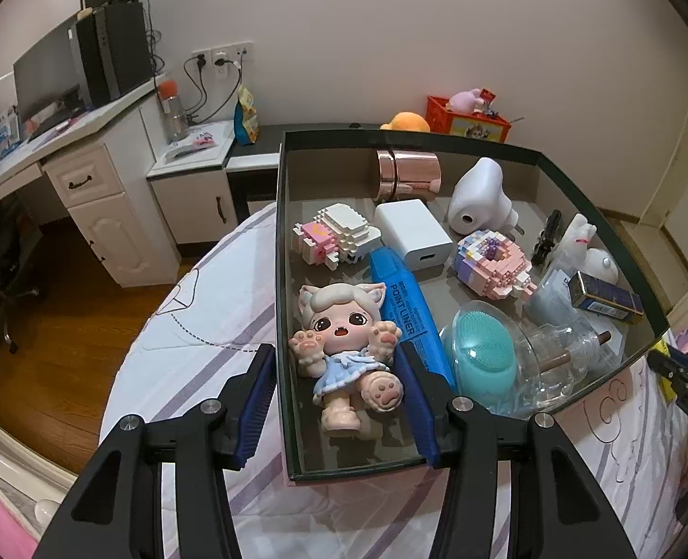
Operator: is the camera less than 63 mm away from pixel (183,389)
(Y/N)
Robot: N
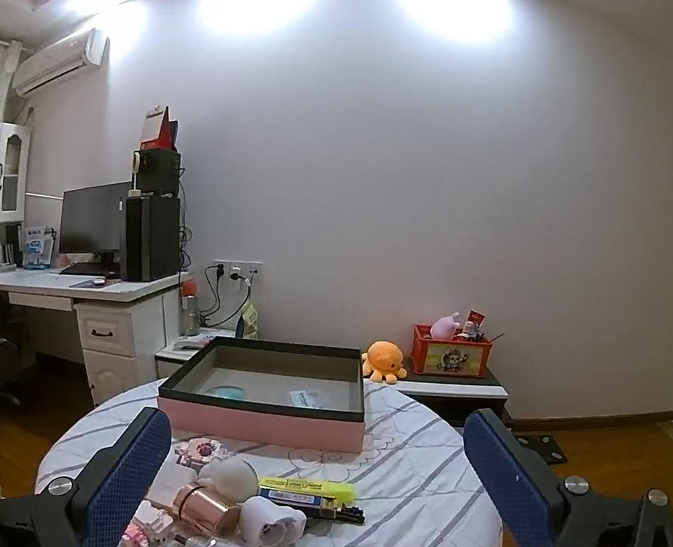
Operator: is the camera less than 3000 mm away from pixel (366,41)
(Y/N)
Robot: Y
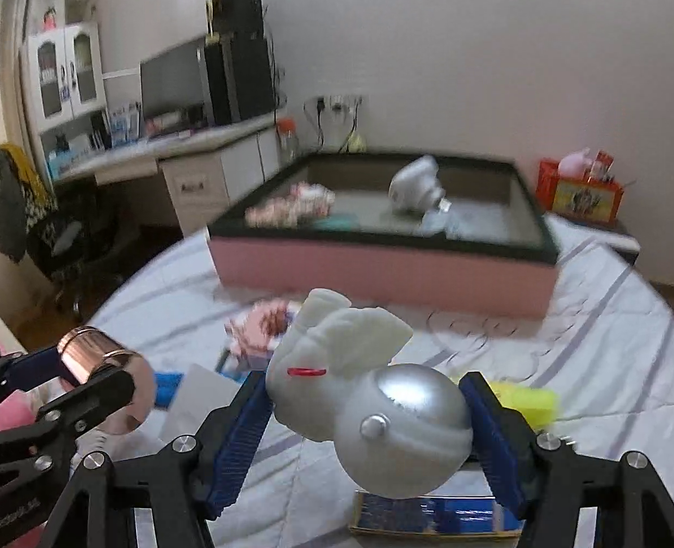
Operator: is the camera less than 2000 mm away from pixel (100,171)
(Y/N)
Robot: Y
